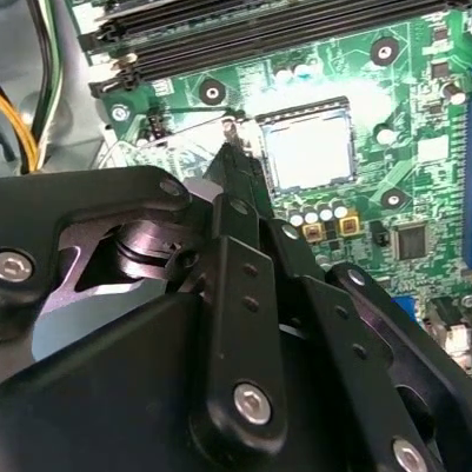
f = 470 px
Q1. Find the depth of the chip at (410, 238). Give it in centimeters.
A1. It's roughly 24.7 centimeters from the lens.

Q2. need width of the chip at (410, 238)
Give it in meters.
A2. Something like 0.017 meters.

